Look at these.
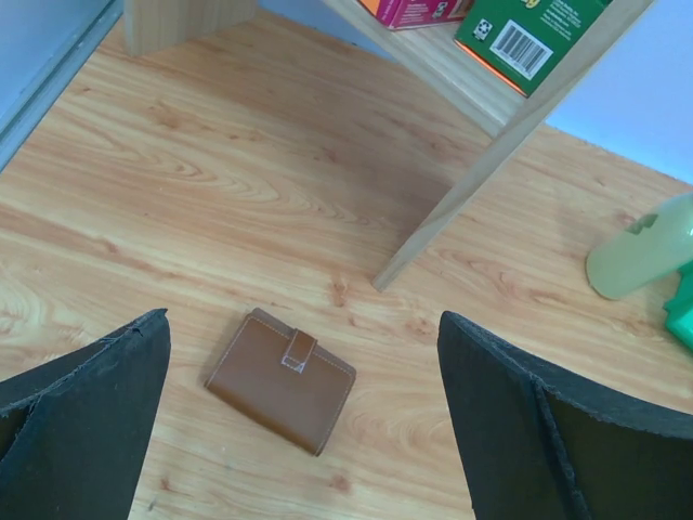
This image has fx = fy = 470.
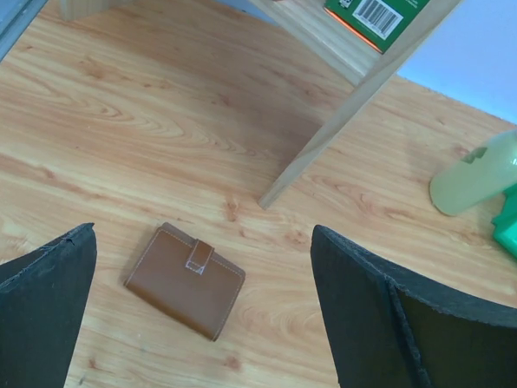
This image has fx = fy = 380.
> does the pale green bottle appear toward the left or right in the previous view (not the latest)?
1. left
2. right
2
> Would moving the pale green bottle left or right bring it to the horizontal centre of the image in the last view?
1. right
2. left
2
